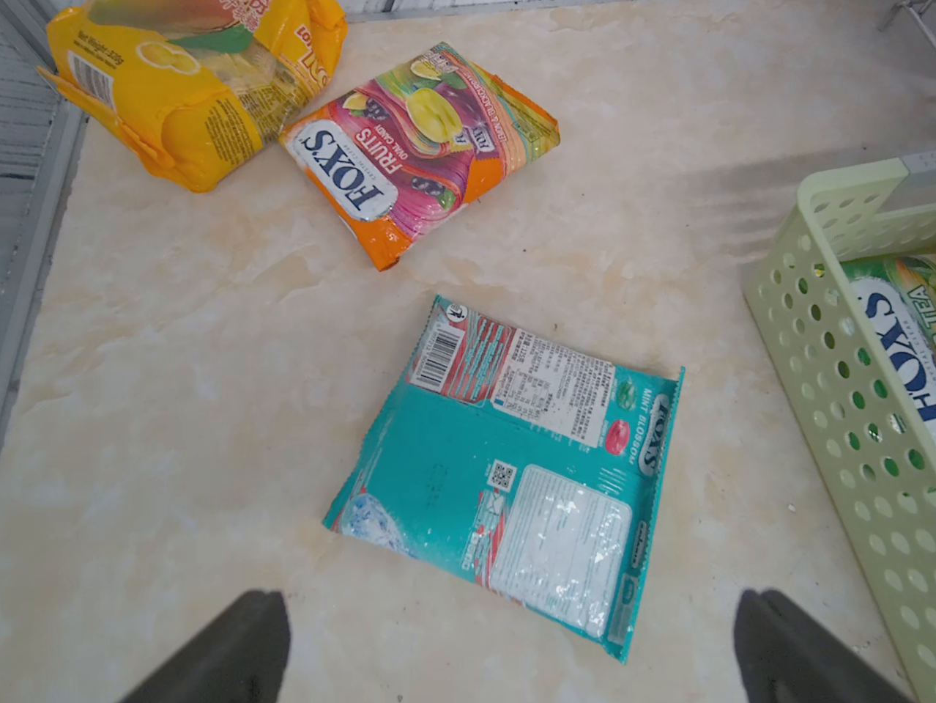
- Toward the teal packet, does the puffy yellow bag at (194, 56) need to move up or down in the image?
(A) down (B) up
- (A) down
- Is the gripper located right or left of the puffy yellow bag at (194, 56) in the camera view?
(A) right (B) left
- (A) right
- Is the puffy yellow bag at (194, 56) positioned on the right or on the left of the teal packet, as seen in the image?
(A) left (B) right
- (A) left
